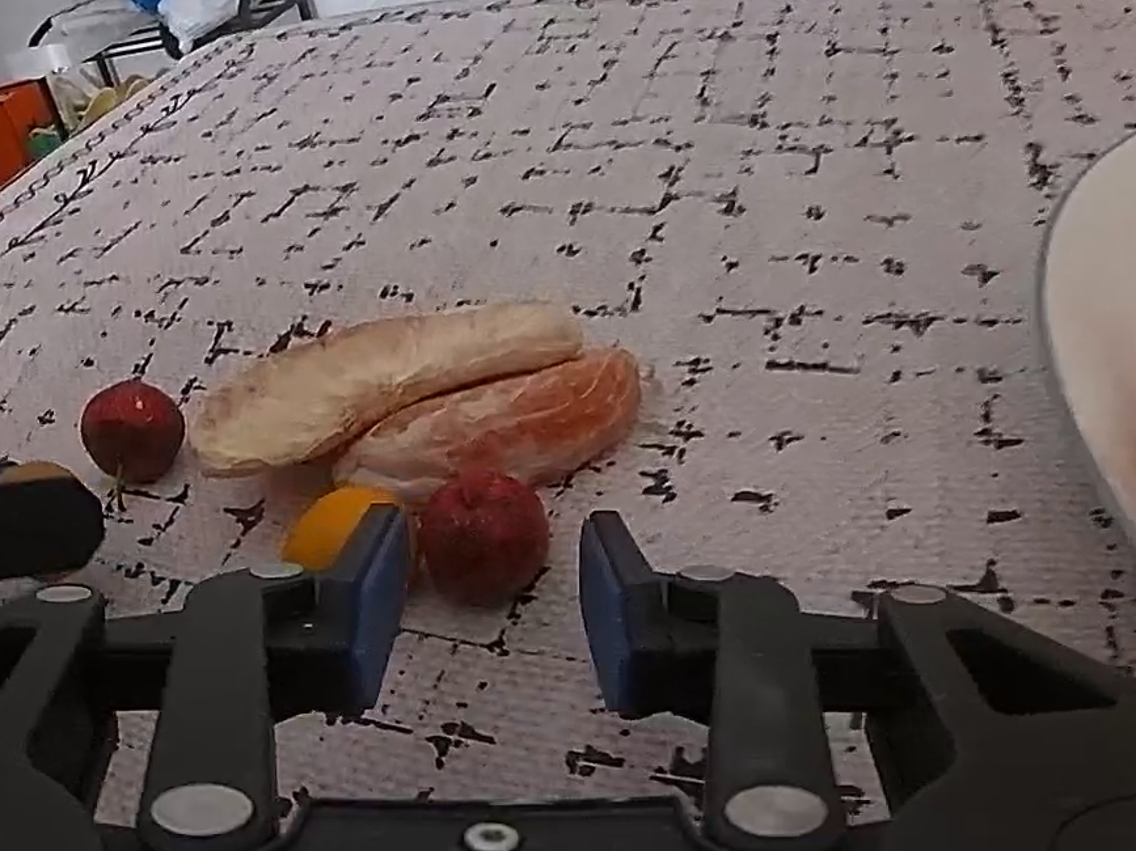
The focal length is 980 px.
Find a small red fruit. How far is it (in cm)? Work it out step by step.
Pixel: (481, 526)
Edge pixels: (484, 471), (484, 605)
Span in pixels = 605 - 471 = 134 px
Actual span ≈ 2.5 cm
Depth = focal length × actual span / span in pixels = 980 × 2.5 / 134 = 18.3 cm
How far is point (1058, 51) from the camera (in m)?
0.31
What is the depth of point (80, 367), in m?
0.28
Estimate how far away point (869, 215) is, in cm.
25.2
